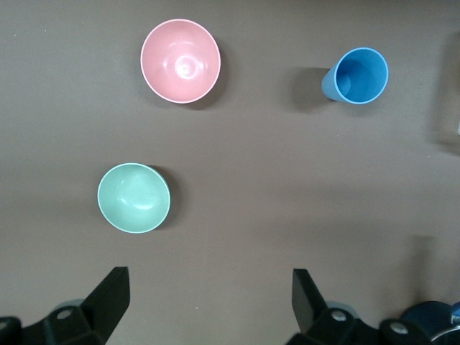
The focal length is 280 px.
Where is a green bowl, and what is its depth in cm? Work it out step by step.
Location: (133, 193)
Edges: (98, 198), (169, 198)
Size in pixels = 169 - 98 = 71 px
True size ≈ 13.4 cm
Distance from the camera = focal length · true size / size in pixels = 280 · 13.4 / 71 = 52.8 cm
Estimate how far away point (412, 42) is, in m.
0.506
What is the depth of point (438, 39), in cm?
50.4
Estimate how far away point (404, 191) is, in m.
0.557
